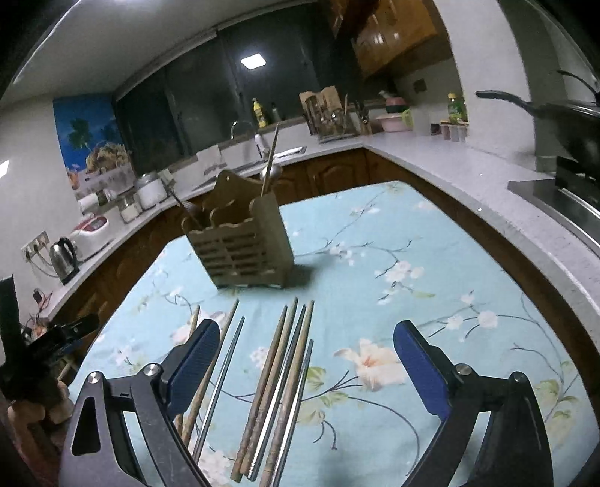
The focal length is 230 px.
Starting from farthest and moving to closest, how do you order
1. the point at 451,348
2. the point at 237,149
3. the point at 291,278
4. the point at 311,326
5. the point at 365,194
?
the point at 237,149
the point at 365,194
the point at 291,278
the point at 311,326
the point at 451,348

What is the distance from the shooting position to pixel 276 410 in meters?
0.185

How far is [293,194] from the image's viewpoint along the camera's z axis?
4.448ft

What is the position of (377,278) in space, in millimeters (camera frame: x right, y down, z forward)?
(98, 30, 304)

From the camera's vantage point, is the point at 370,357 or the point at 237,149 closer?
the point at 370,357

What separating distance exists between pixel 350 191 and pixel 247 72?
1772mm

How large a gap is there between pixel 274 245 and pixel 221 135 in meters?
1.930

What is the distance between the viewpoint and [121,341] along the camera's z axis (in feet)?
1.056

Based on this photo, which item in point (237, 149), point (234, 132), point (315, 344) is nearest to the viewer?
point (315, 344)

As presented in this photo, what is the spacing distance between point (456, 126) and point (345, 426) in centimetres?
105.6

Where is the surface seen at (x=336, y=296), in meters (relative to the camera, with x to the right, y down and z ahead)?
(0.041, 0.051, 0.299)

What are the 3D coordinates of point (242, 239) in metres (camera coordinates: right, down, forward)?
(-0.088, -0.024, 0.315)

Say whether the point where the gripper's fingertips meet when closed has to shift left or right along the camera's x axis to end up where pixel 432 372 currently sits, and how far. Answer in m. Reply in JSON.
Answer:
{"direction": "right", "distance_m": 0.046}

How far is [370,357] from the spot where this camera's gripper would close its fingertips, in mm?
121

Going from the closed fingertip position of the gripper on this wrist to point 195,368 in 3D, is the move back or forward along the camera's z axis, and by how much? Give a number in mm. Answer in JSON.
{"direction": "back", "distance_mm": 51}

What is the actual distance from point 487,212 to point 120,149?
9.145 ft

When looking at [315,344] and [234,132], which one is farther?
[234,132]

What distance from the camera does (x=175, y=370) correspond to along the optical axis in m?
0.067

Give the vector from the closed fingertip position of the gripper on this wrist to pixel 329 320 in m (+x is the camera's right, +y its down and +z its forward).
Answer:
(0.028, 0.039, 0.139)

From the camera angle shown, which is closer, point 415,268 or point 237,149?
point 415,268

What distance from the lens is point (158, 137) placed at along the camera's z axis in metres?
1.753

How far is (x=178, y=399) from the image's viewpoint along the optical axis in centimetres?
6.2

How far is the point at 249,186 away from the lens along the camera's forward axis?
0.336 meters

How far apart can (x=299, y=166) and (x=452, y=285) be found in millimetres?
1183

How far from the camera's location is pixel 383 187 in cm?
58.8

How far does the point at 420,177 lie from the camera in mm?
538

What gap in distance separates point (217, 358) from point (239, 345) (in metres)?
0.034
